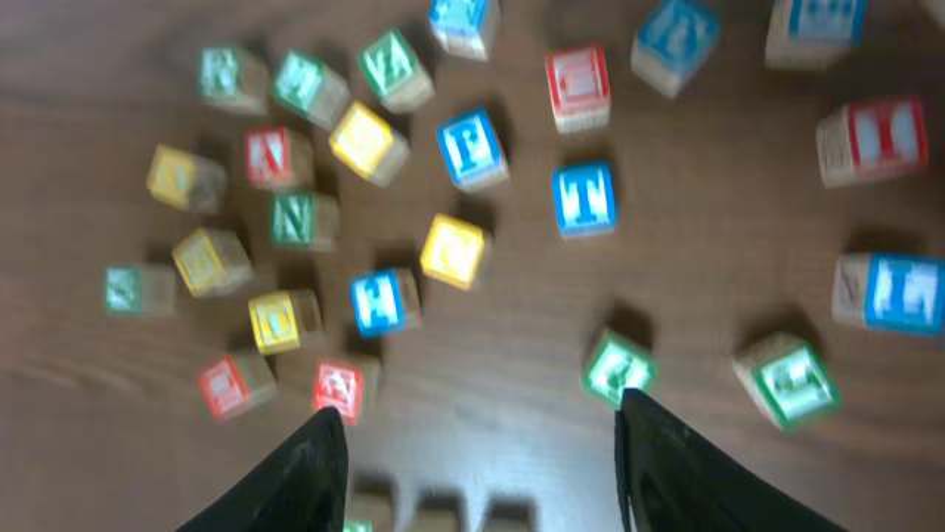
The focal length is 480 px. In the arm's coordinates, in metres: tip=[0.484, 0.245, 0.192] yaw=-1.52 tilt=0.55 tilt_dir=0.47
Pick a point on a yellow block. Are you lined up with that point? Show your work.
Yellow block: pixel (454, 246)
Where the gripper would land: (549, 346)
Gap right in the picture ≈ -0.049 m
Gap up in the picture ≈ 0.058 m
Picture right, in the arm's axes = (cos(yaw), sin(yaw)) = (cos(-1.52), sin(-1.52)) = (0.051, -0.999)
Picture up, in the arm's axes = (-sin(yaw), cos(yaw)) = (0.999, 0.051)
Move = gap right · picture right + gap up · picture up = -0.049 · (0.051, -0.999) + 0.058 · (0.999, 0.051) = (0.055, 0.052) m
Target = tip + move = (0.484, 0.245) + (0.055, 0.052) = (0.539, 0.297) m
Length of the move = √(0.055² + 0.052²) = 0.076 m
Lined up (within 0.02 m)? 0.076 ≥ 0.02, so no
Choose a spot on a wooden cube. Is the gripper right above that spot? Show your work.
Wooden cube: pixel (185, 176)
Where the gripper would land: (549, 346)
Gap right in the picture ≈ -0.231 m
Gap up in the picture ≈ 0.106 m
Picture right, in the arm's axes = (cos(yaw), sin(yaw)) = (cos(-1.52), sin(-1.52)) = (0.051, -0.999)
Picture up, in the arm's axes = (-sin(yaw), cos(yaw)) = (0.999, 0.051)
Move = gap right · picture right + gap up · picture up = -0.231 · (0.051, -0.999) + 0.106 · (0.999, 0.051) = (0.094, 0.236) m
Target = tip + move = (0.484, 0.245) + (0.094, 0.236) = (0.578, 0.481) m
Length of the move = √(0.094² + 0.236²) = 0.254 m
Lined up (within 0.02 m)? 0.254 ≥ 0.02, so no
